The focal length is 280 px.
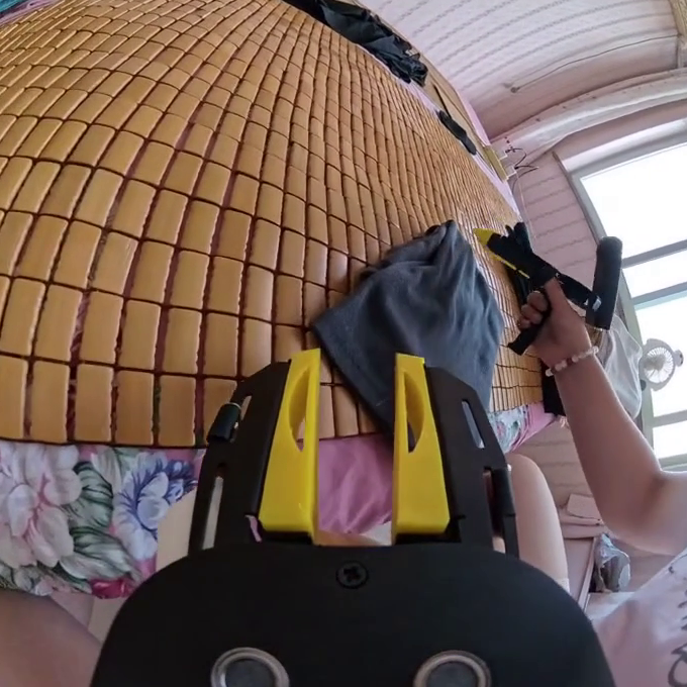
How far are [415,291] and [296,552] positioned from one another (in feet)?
0.81

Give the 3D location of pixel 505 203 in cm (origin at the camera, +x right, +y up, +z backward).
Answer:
(63.4, 56.2, -93.8)

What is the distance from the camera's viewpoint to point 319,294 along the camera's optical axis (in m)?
0.21

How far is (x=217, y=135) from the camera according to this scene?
0.18 meters

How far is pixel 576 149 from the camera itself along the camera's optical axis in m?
1.23

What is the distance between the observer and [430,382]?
0.321ft

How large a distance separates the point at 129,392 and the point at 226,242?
0.357 ft

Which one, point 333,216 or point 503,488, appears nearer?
point 503,488

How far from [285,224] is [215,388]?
132 mm

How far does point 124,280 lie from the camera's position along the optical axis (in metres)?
0.13

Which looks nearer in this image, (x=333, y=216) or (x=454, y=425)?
(x=454, y=425)

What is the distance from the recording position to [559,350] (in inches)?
11.51

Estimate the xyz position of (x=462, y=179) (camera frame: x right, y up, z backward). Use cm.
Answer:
(28.8, 41.1, -60.2)

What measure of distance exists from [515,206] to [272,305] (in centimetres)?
141.5

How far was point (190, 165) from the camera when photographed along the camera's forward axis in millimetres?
162

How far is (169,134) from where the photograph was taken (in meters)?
0.15

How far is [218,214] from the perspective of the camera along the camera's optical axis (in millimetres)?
173

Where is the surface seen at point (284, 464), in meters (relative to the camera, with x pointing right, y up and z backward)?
(-0.016, -0.033, -0.073)

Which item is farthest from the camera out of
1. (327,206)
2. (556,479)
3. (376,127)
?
(556,479)

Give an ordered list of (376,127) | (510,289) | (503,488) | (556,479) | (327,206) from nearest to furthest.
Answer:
(503,488) < (327,206) < (376,127) < (510,289) < (556,479)

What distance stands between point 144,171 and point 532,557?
0.55 metres

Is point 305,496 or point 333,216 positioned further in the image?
point 333,216

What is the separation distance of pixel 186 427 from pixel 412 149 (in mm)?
544
